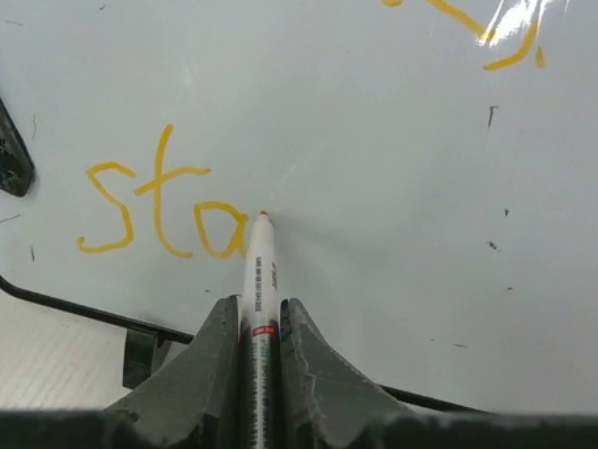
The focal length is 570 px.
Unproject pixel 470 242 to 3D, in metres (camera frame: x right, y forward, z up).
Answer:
(0.066, 0.220, -0.007)

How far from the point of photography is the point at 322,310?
0.243m

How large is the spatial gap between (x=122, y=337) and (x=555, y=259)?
0.640ft

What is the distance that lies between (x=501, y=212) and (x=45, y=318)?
8.38 inches

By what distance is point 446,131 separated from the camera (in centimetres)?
20.3

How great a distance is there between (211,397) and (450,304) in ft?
0.553

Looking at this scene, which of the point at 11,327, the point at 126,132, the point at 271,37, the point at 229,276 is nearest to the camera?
the point at 271,37

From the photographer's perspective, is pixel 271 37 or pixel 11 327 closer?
pixel 271 37

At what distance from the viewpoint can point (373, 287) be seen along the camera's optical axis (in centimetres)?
23.5

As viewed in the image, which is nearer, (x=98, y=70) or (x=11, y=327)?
(x=98, y=70)

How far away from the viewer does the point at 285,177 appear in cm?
21.9

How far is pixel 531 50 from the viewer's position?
18.8 cm

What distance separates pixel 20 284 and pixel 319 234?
0.478 feet

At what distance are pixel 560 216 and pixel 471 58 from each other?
0.221 ft

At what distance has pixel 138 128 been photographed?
0.715ft

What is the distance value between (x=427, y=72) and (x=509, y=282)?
0.089 meters

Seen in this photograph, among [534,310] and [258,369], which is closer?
[258,369]

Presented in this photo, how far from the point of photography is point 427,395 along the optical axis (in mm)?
254

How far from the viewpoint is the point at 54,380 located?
25.7 centimetres

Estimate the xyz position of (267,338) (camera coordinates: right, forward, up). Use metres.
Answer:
(-0.007, 0.124, -0.025)

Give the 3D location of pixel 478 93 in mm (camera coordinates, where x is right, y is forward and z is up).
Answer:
(60, 196, 44)

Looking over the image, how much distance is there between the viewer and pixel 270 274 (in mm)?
159

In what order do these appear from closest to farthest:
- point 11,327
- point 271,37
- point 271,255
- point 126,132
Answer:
point 271,255
point 271,37
point 126,132
point 11,327
